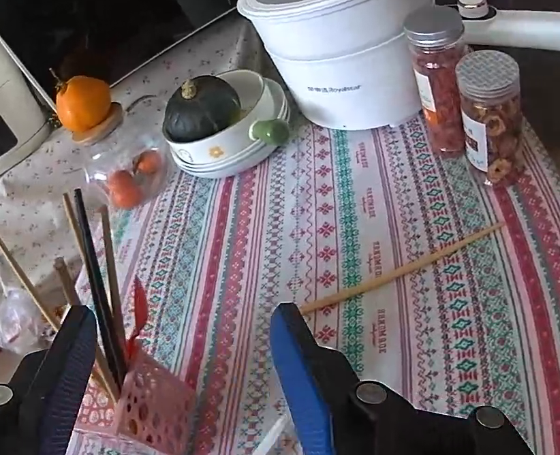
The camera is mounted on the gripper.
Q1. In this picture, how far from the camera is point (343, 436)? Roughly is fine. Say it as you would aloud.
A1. seventy-seven millimetres

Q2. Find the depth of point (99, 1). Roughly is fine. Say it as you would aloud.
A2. five hundred twenty-seven millimetres

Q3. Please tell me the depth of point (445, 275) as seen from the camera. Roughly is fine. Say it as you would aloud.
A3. three hundred forty-eight millimetres

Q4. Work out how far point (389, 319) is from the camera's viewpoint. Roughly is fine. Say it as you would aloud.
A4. three hundred forty-three millimetres

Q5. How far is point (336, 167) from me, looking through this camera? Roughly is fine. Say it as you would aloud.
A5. four hundred eighty-two millimetres

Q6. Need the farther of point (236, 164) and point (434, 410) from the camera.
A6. point (236, 164)

